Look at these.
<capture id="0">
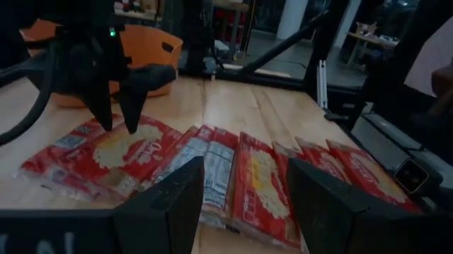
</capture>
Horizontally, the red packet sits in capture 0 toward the right.
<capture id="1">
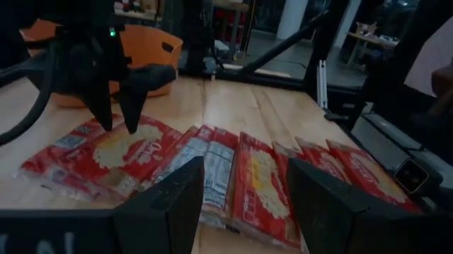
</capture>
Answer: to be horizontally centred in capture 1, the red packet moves left.
